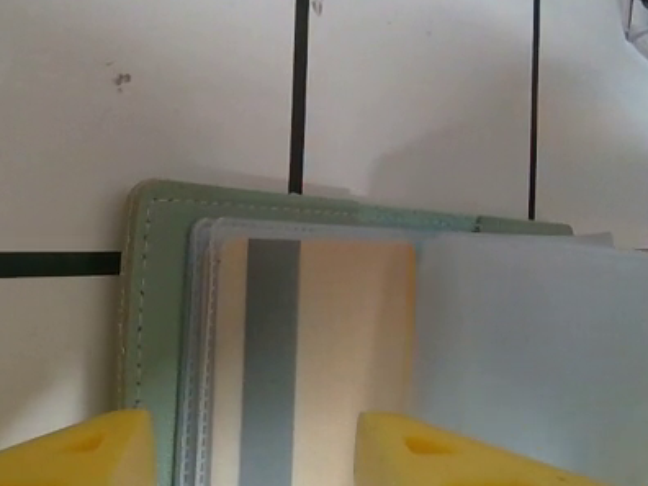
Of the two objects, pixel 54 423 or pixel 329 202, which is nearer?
pixel 54 423

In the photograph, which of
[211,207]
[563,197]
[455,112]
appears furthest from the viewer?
[563,197]

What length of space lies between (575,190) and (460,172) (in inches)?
2.69

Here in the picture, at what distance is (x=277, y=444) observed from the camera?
0.124m

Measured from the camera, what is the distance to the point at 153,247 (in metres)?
0.109

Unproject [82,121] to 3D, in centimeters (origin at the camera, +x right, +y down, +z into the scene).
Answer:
(-4.0, -2.0, 10.1)

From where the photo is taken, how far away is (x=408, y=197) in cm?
16.4

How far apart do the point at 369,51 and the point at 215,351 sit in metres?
0.079

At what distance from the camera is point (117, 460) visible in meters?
0.073

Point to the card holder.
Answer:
[148,298]

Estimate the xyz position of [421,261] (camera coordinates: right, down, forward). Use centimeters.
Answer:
(2.2, 0.4, 15.5)

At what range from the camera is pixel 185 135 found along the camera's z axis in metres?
0.116

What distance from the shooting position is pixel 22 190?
0.095 m

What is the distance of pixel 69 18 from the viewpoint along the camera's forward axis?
98mm

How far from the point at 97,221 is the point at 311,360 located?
0.167ft

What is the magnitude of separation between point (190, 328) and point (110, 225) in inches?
0.89

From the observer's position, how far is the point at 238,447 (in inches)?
4.64

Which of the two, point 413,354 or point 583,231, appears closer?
point 413,354
